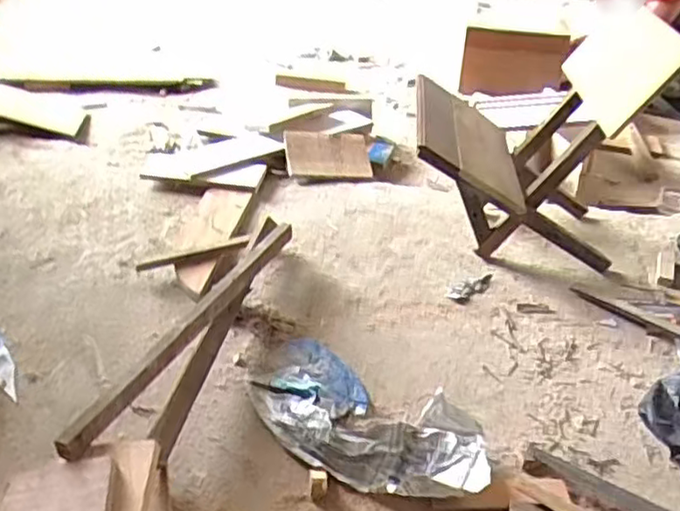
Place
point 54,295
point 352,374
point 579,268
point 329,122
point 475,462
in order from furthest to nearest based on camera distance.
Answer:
point 329,122
point 579,268
point 54,295
point 352,374
point 475,462

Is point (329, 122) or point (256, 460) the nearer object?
point (256, 460)

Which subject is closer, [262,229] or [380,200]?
[262,229]

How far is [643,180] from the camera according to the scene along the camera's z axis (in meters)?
1.784

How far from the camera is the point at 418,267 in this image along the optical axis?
4.147ft

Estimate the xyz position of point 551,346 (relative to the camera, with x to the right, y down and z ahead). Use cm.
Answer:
(34.9, 14.9, 110.0)

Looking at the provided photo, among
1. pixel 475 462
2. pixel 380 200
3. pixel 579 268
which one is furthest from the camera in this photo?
pixel 380 200

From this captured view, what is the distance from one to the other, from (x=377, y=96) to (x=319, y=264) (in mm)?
1022

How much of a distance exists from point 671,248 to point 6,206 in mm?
1364

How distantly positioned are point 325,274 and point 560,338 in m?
0.426

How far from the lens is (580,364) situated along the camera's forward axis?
3.516ft

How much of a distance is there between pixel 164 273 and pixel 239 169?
1.148 ft

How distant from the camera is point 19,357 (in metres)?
1.024

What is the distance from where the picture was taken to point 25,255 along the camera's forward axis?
124.5 cm

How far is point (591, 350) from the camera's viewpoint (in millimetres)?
1105

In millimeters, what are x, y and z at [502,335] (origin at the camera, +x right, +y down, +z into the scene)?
(272, 134, 1121)

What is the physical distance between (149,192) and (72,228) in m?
0.185

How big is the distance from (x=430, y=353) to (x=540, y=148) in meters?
0.572

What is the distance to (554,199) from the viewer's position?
1.445 metres

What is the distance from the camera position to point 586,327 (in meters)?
1.157

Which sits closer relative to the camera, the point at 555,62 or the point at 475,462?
the point at 475,462

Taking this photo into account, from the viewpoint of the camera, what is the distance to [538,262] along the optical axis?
1.320m

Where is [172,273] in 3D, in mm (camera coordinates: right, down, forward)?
(-298, 32, 1187)
